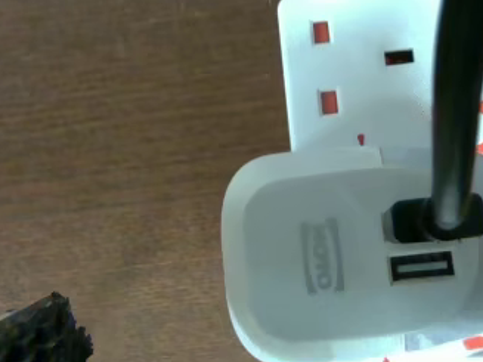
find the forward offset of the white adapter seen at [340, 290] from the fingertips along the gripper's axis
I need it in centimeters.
1.6cm
